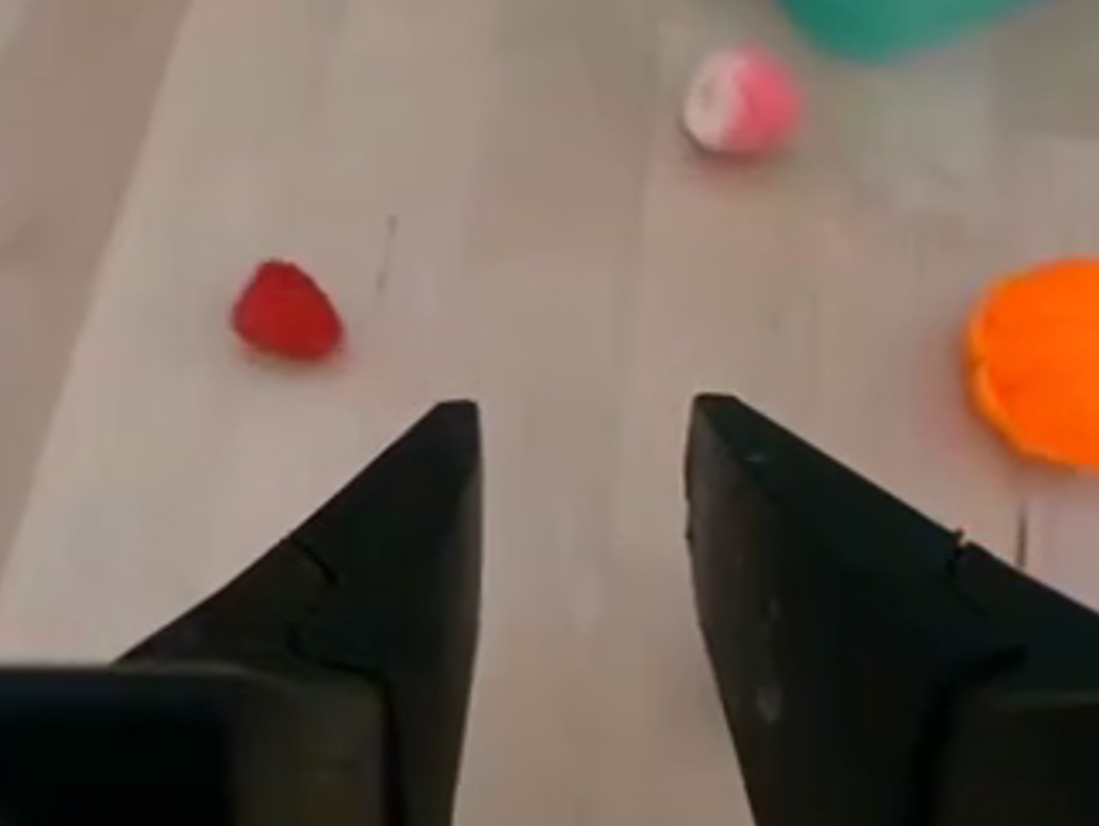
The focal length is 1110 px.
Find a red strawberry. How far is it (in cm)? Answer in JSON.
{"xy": [284, 308], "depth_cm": 26.6}
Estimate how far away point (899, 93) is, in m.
0.32
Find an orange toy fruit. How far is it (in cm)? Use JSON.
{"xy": [1097, 366], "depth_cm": 24.6}
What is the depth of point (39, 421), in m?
0.27
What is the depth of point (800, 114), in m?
0.31
